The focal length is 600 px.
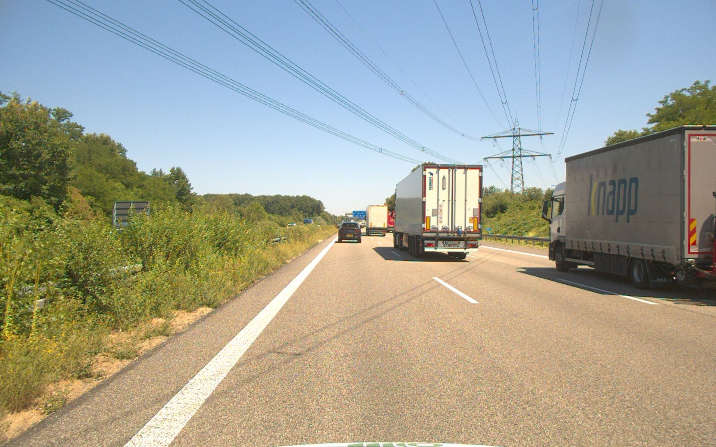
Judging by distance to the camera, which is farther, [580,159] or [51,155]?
[51,155]

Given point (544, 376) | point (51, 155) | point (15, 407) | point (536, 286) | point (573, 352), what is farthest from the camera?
point (51, 155)

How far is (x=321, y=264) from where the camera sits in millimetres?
23144

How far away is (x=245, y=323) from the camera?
9.25 metres

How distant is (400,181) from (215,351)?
1177 inches

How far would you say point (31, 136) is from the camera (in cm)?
5094

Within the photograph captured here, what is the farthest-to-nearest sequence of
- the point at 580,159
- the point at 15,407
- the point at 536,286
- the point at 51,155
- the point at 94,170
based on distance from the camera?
the point at 94,170, the point at 51,155, the point at 580,159, the point at 536,286, the point at 15,407

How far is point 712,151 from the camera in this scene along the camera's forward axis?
40.3ft

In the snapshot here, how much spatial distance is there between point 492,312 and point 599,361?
151 inches

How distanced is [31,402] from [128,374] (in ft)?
4.19

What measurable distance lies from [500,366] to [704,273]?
28.2 ft

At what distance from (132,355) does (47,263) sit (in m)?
1.75

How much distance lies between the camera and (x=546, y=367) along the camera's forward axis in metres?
6.53

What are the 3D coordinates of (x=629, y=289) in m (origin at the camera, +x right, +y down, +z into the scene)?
(6.57, 1.64, 14.89)

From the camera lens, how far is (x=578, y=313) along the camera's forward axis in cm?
1064

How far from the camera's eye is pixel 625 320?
9.83 meters

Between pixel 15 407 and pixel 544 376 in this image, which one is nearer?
pixel 15 407

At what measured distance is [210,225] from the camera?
55.2 ft

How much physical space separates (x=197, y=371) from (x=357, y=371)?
1652mm

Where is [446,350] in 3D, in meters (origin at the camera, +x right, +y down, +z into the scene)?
(1.01, 1.53, 7.40)

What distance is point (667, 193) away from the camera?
14021 mm

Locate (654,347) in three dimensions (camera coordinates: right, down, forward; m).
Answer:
(3.71, 1.55, 7.69)
